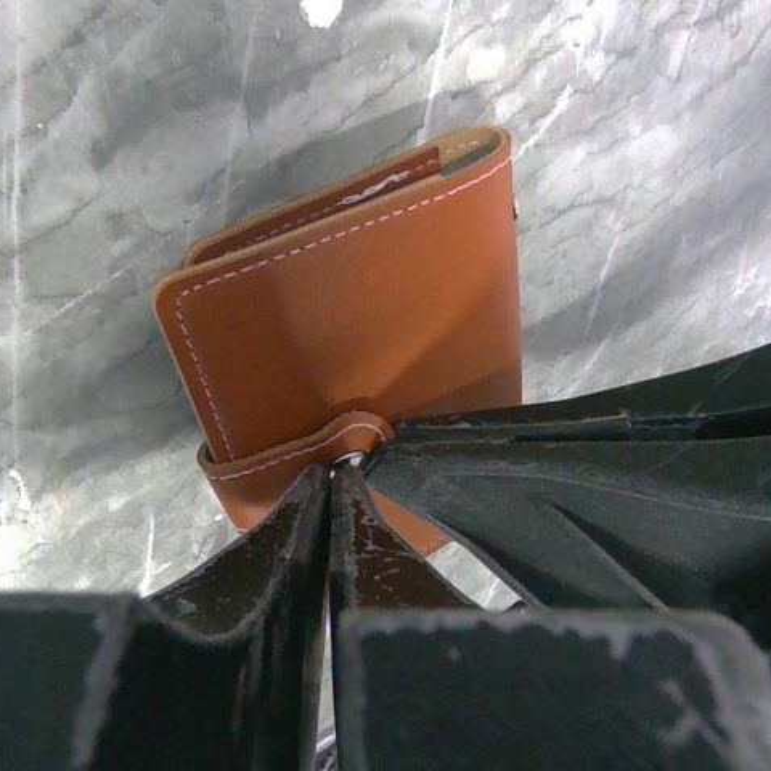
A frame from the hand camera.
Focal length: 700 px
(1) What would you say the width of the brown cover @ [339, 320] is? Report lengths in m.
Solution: 0.072 meters
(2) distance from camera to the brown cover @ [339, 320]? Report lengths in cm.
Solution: 13.1 centimeters
